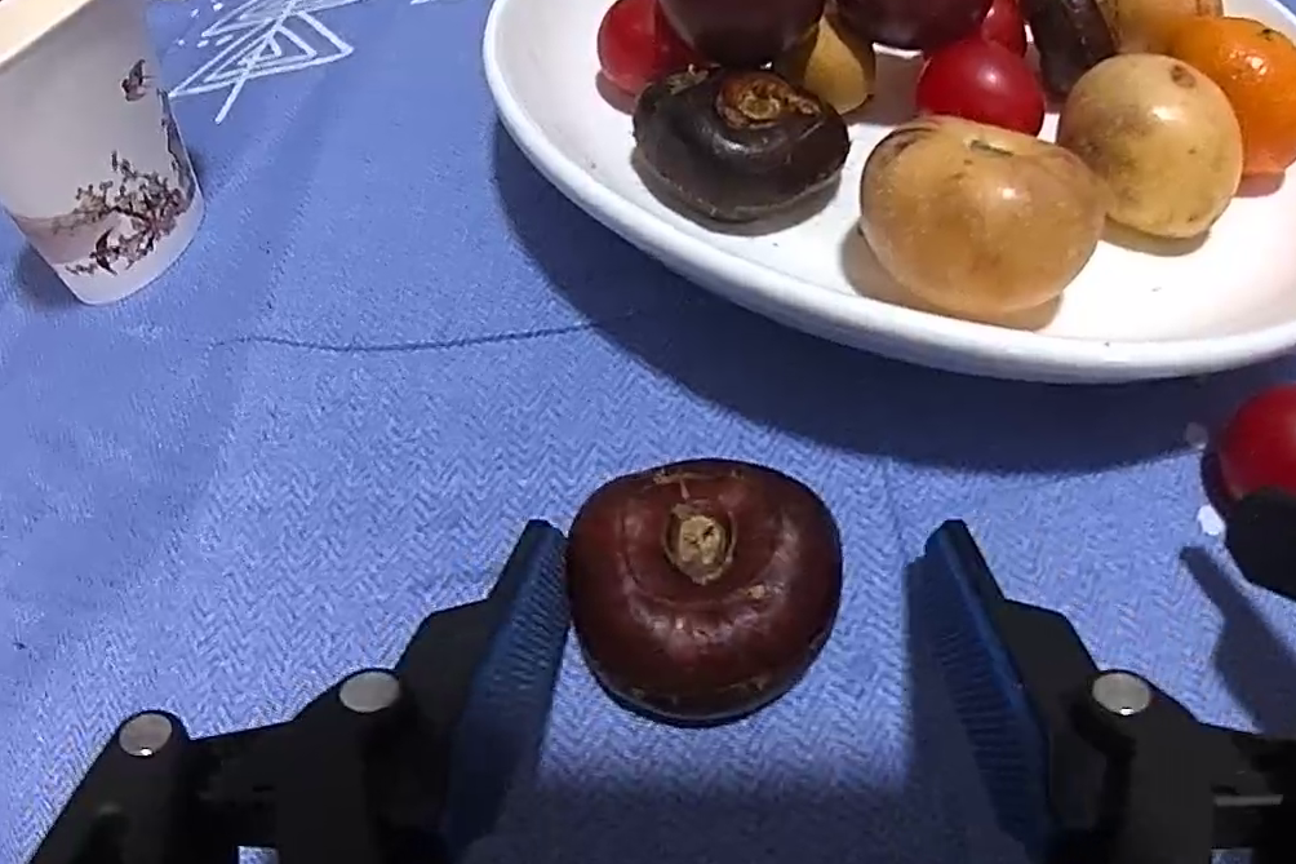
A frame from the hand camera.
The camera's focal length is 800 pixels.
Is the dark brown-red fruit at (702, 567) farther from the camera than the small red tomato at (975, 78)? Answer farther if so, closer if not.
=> Closer.
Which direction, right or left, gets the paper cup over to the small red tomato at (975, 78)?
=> Right.
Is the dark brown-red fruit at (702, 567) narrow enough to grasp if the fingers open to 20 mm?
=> No.
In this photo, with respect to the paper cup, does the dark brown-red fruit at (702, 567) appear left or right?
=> Right.
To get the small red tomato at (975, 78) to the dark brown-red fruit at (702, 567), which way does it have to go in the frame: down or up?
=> Down.
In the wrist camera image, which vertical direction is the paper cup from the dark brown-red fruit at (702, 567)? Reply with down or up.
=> Up.
